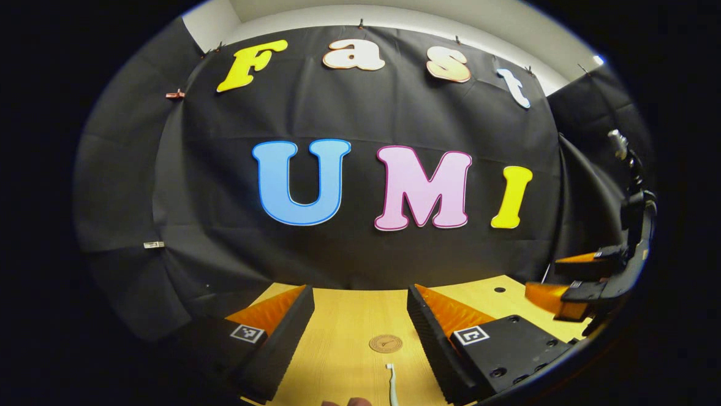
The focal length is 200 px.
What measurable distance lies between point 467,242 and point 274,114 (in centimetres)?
89.5

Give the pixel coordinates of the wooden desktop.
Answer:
[345, 356]

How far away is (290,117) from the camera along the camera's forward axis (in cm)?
56.5

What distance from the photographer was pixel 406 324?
49.2 centimetres

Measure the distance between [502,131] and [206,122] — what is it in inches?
46.66

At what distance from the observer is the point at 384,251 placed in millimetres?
682

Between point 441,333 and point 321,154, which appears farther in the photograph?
point 321,154

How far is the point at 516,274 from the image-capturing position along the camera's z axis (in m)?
0.71

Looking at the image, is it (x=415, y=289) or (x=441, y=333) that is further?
(x=415, y=289)

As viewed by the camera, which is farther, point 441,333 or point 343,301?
point 343,301

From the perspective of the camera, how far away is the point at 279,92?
1.806 ft

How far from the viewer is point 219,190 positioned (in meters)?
0.58

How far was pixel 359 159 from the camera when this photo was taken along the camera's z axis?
0.60 m

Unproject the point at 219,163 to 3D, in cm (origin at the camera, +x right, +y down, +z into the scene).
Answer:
(-51.4, -16.1, 56.6)

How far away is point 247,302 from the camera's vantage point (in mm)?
611

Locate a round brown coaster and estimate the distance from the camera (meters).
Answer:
(385, 344), 0.395 meters

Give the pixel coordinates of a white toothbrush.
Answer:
[392,385]

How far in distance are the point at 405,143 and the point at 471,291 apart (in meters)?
0.73

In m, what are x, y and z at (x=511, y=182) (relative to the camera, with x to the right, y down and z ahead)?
(0.609, -0.091, 0.613)

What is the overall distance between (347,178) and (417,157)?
0.24m
